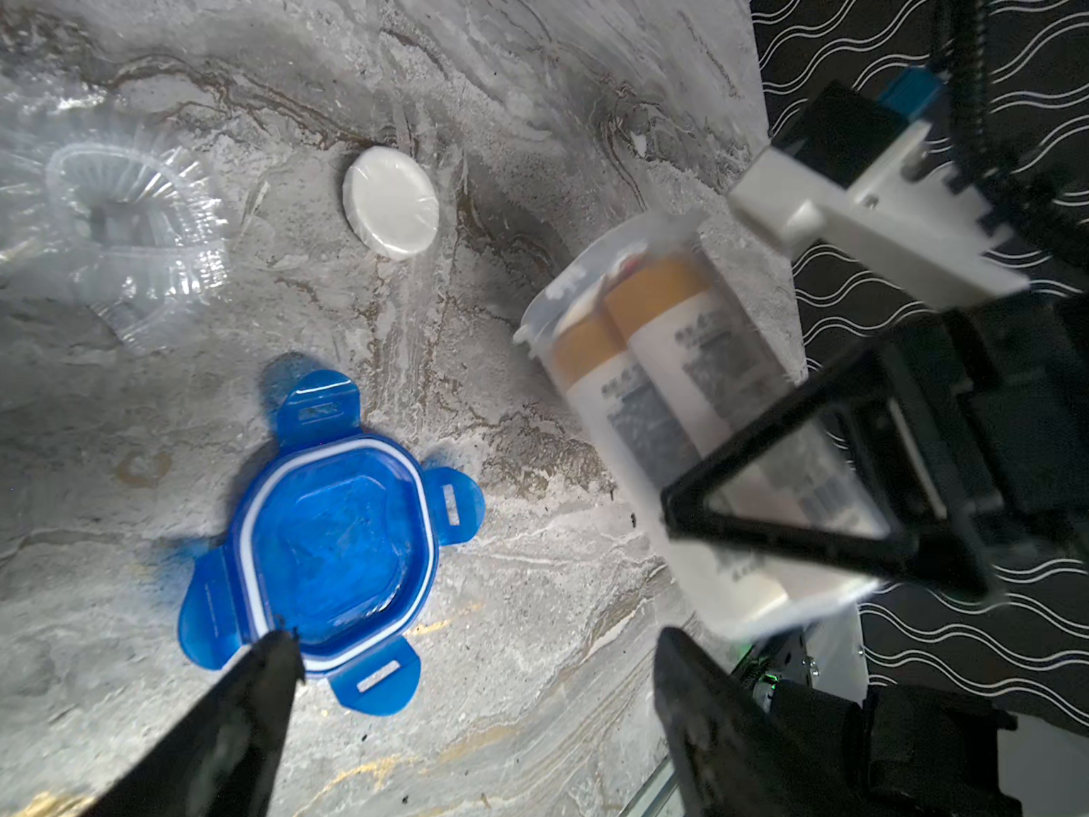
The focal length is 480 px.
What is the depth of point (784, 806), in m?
0.064
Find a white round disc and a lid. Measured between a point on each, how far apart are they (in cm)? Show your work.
White round disc: pixel (390, 192), depth ~ 20.5 cm
Lid: pixel (324, 564), depth ~ 18.4 cm
Gap in the image plane ~ 14.4 cm
Depth gap = 20.5 - 18.4 = 2.1 cm
Distance = sqrt(gap in the image plane**2 + depth gap**2) = sqrt(14.4**2 + 2.1**2) = 14.6 cm
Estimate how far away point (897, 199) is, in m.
0.154
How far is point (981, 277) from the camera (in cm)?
13.9
